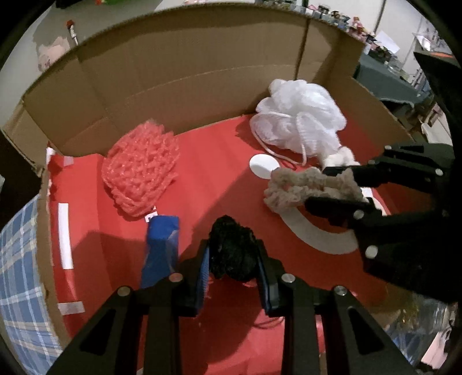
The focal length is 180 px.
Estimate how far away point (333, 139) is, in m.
0.147
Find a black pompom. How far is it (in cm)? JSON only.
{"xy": [233, 246], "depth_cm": 9.7}
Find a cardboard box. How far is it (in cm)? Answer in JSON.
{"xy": [186, 68], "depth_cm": 12.0}
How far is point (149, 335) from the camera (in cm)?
4.1
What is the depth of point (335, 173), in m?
0.129
